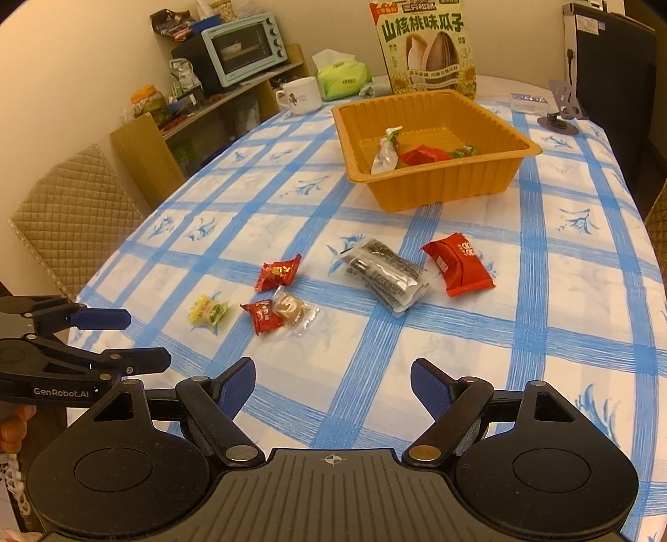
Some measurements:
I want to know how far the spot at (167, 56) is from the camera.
1.002 metres, roughly.

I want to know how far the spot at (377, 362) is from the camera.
0.228 metres, roughly.

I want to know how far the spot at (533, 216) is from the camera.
0.285 metres, roughly.

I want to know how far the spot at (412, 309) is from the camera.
0.251 metres, roughly.

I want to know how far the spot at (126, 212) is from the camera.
0.954 metres, roughly.

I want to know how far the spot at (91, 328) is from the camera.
0.204 metres, roughly.

